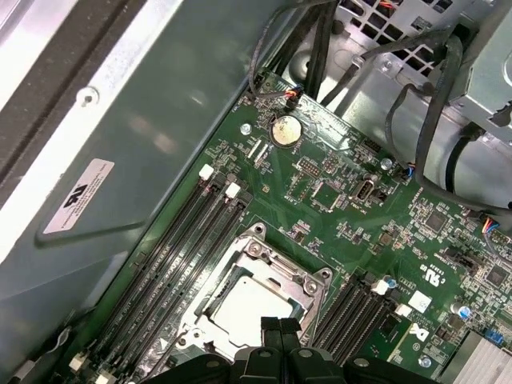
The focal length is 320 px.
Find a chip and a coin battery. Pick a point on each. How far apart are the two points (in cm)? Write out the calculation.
Chip: at (245, 309), depth ≈ 21.0 cm
Coin battery: at (282, 130), depth ≈ 21.4 cm
Difference across the image ≈ 12.2 cm
Depth difference = 21.4 - 21.0 = 0.4 cm
Distance = √(difference across the image² + depth difference²) = √(12.2² + 0.4²) = 12.2 cm
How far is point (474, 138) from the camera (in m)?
0.224
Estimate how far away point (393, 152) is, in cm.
22.0
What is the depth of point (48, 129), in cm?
7.0
